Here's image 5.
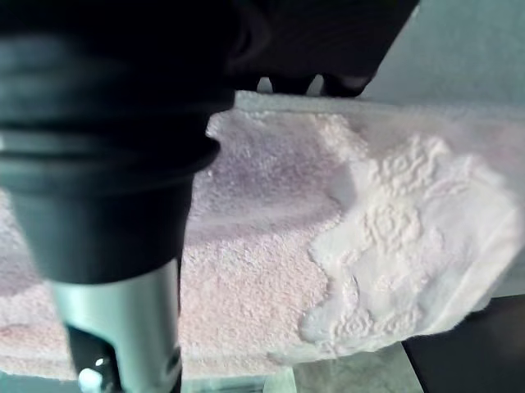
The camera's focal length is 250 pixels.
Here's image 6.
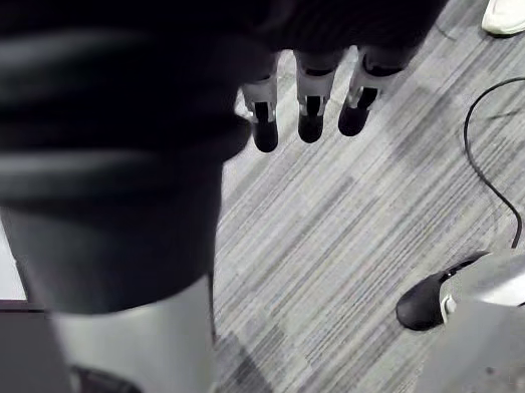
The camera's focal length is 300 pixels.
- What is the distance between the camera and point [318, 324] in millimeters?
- 622 millimeters
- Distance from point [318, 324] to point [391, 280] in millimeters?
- 175 millimeters
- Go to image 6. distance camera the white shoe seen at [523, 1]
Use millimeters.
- 580 millimeters
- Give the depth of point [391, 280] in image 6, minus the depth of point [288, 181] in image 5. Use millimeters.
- 473 millimeters
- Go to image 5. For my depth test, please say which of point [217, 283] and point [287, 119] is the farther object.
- point [217, 283]
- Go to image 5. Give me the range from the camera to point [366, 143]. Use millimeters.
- 105 millimeters
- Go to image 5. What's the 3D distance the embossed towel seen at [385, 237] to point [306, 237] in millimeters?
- 39 millimeters
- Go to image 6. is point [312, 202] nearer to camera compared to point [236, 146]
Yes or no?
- no
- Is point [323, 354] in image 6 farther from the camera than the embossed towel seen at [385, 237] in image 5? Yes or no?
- yes
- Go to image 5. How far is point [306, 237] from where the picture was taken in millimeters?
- 122 millimeters
